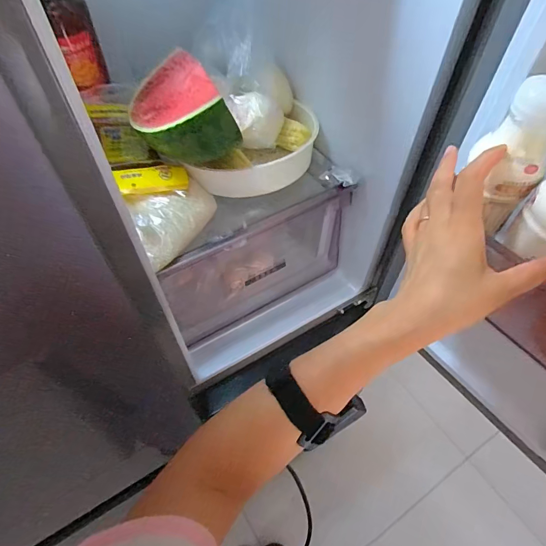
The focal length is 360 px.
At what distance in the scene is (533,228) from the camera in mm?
279

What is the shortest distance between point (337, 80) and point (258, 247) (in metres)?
0.276

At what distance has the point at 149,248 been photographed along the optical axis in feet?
1.426

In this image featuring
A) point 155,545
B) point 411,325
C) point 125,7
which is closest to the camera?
point 155,545

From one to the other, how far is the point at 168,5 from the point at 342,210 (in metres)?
0.416

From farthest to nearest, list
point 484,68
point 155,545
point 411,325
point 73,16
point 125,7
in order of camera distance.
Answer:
point 125,7, point 73,16, point 484,68, point 411,325, point 155,545

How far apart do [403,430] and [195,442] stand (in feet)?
4.674

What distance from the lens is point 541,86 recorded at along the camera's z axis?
265 mm

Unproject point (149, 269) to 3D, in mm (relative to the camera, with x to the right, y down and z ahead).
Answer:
(-119, -1, 354)

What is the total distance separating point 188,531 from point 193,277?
0.408 m

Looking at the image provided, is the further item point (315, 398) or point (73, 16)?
point (73, 16)

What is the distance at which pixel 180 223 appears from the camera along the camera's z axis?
0.460m

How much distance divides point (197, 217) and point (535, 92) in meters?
0.356

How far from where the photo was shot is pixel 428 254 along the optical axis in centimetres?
27.2

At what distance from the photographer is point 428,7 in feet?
1.247

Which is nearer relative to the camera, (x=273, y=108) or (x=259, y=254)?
(x=273, y=108)

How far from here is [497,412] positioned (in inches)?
20.00

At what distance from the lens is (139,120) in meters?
0.456

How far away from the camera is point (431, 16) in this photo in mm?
380

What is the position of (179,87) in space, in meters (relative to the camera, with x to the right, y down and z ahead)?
(-0.109, -0.212, 0.452)

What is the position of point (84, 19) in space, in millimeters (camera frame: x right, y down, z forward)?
(-230, -305, 486)

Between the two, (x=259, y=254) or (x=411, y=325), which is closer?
(x=411, y=325)
